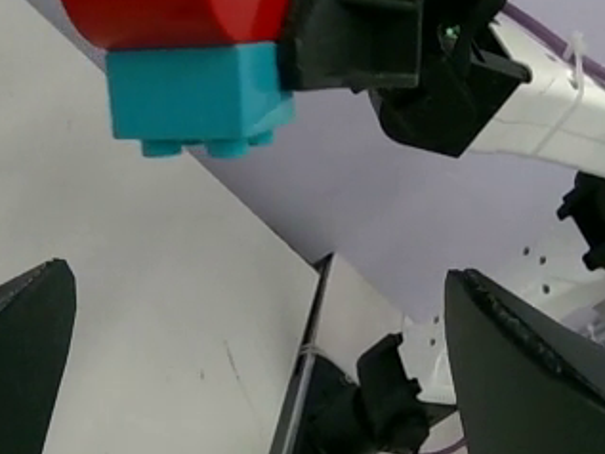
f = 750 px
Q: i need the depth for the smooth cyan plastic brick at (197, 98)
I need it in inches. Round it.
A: roughly 6 in
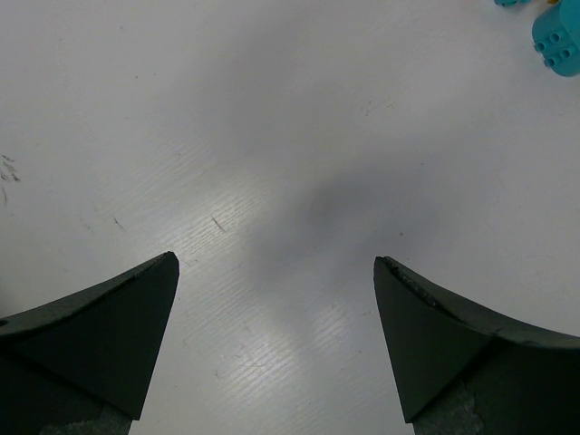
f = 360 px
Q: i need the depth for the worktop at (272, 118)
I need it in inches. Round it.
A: roughly 12 in
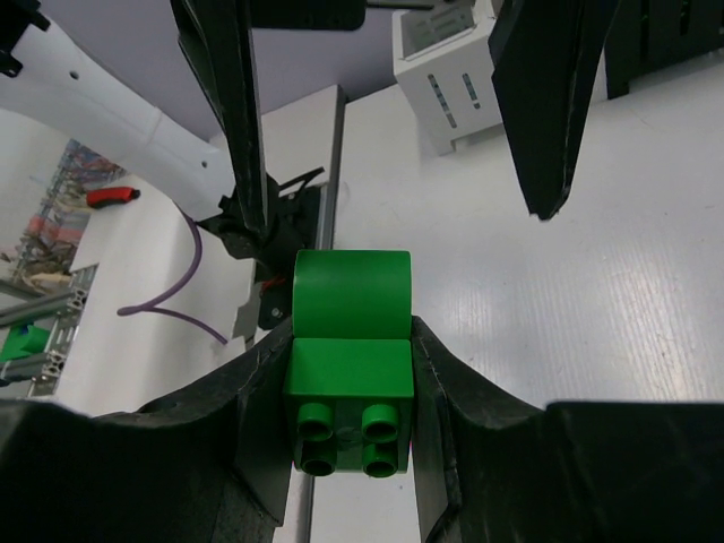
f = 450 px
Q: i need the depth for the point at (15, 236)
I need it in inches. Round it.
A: roughly 74 in
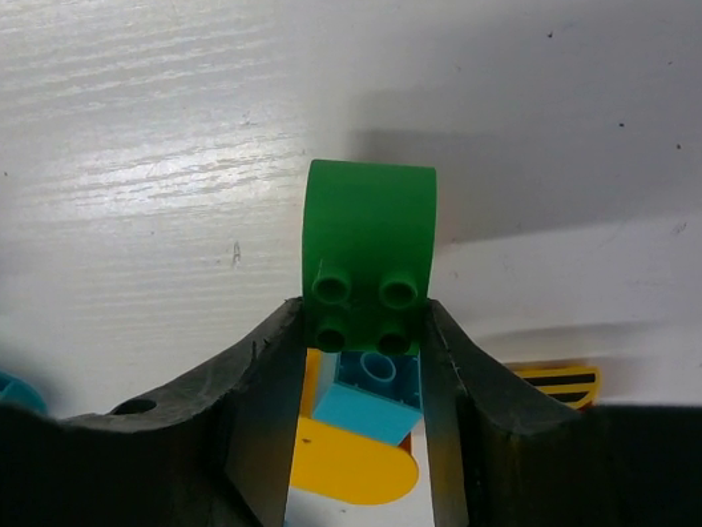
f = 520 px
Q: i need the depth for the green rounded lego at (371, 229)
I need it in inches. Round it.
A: roughly 5 in
